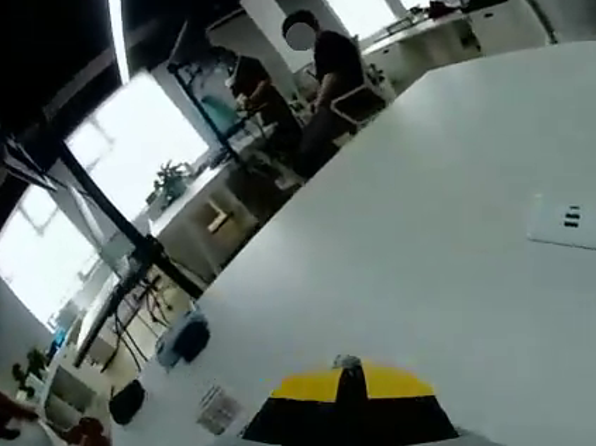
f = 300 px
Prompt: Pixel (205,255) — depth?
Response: roughly 205.2 centimetres

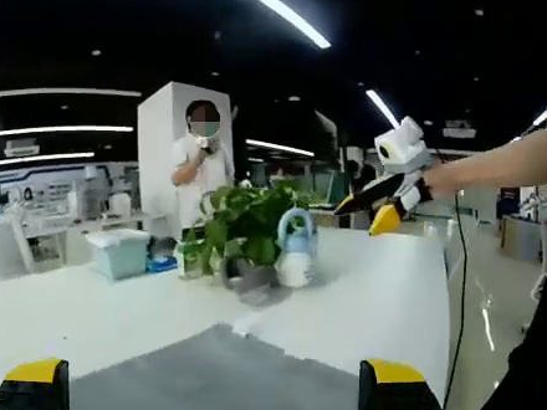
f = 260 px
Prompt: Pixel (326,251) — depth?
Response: roughly 108.8 centimetres

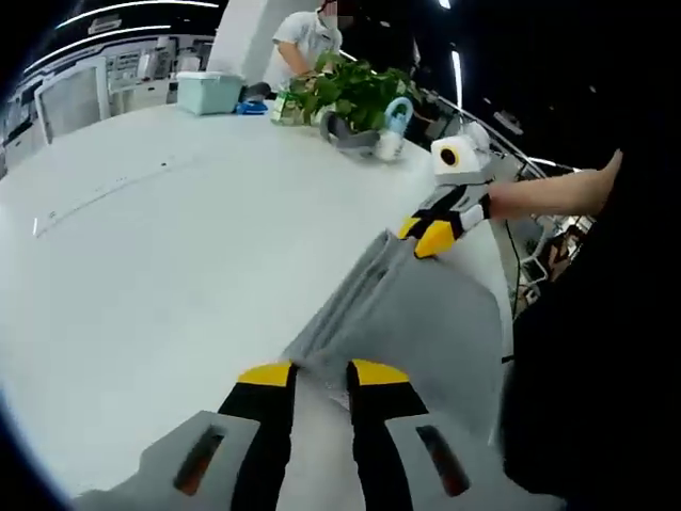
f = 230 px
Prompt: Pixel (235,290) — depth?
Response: roughly 16.5 centimetres

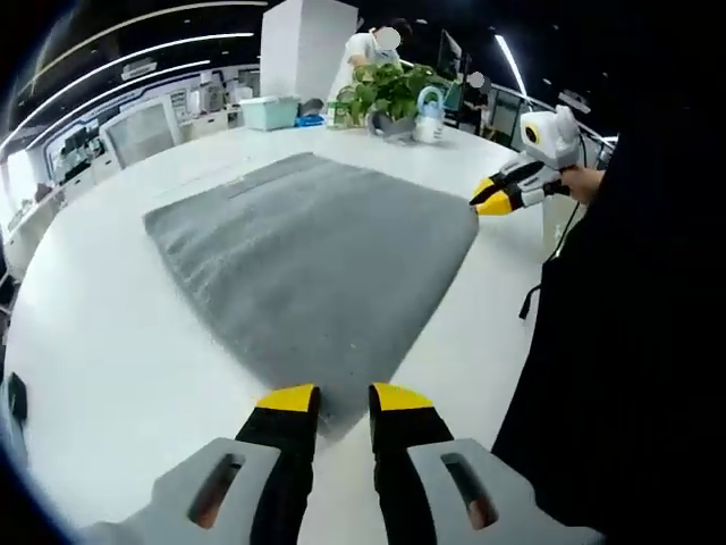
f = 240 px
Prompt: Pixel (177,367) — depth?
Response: roughly 12.6 centimetres

